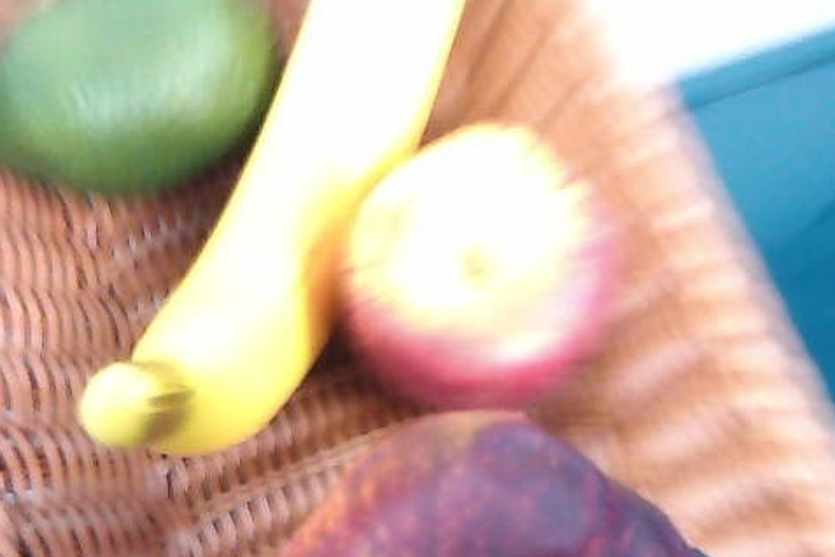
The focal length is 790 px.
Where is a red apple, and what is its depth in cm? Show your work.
Position in the image: (477, 279)
Endpoints: (378, 374), (573, 179)
Size in pixels = sqrt((573 - 378)**2 + (374 - 179)**2) = 276 px
Real size ~ 6.8 cm
Distance = focal length * real size / size in pixels = 790 * 6.8 / 276 = 19.5 cm
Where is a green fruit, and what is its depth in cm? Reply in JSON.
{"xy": [132, 83], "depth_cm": 20.8}
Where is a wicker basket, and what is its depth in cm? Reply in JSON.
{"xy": [91, 550], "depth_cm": 20.0}
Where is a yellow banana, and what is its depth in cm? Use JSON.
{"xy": [237, 337], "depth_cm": 18.8}
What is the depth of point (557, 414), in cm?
25.0
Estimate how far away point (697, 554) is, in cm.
11.2
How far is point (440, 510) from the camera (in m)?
0.082
